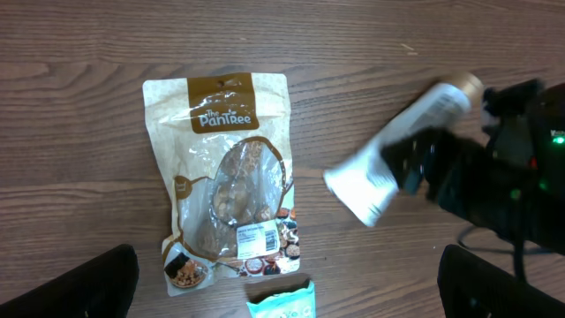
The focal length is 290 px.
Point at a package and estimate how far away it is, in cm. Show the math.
Pixel: (218, 117)
Edge pixels: (214, 77), (231, 276)
Apparent size = sqrt((231 - 214)^2 + (276 - 77)^2) = 200 px
Real size ≈ 21.7 cm
Distance = focal length * real size / apparent size = 290 * 21.7 / 200 = 31.5 cm
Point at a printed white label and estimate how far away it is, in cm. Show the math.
Pixel: (258, 235)
Edge pixels: (237, 244), (278, 235)
Apparent size = sqrt((278 - 237)^2 + (244 - 235)^2) = 42 px
Real size ≈ 4.6 cm
Distance = focal length * real size / apparent size = 290 * 4.6 / 42 = 31.8 cm
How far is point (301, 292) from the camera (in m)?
0.339
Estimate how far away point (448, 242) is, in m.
0.392
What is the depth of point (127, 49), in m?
0.302
